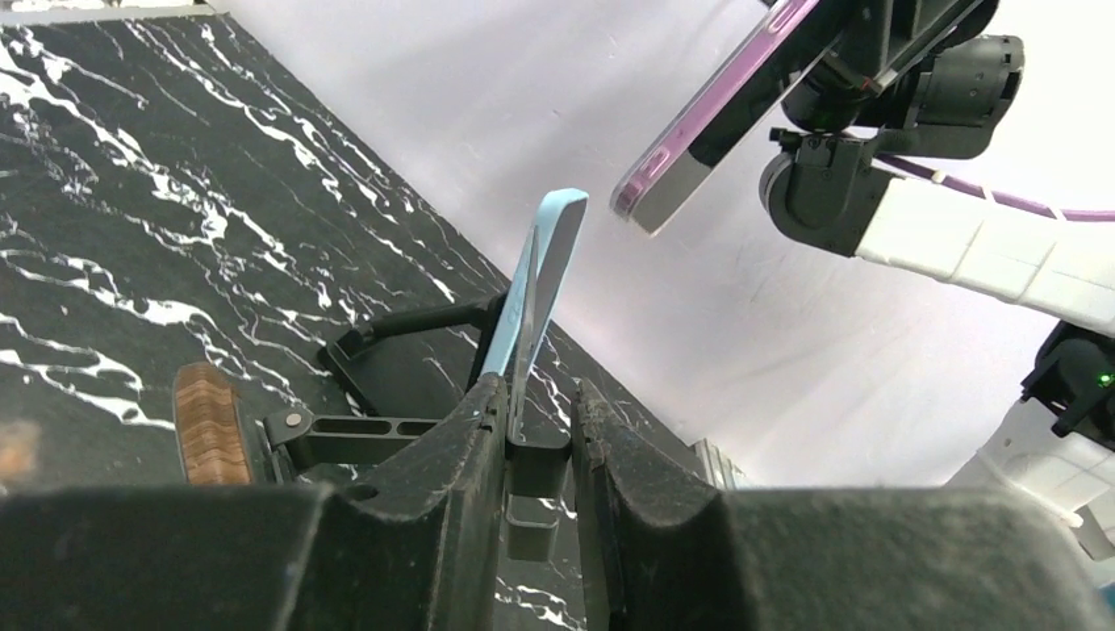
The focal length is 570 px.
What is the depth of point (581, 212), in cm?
31.7
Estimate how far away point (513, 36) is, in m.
0.531
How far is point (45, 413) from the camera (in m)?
0.223
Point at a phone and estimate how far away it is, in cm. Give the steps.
Pixel: (796, 33)
Opposite edges: (705, 84), (752, 128)
Size in the image = sqrt((752 - 705)^2 + (128 - 84)^2) = 64 px
True size ≈ 2.3 cm
Distance from the camera = focal length * true size / size in the image = 570 * 2.3 / 64 = 20.5 cm
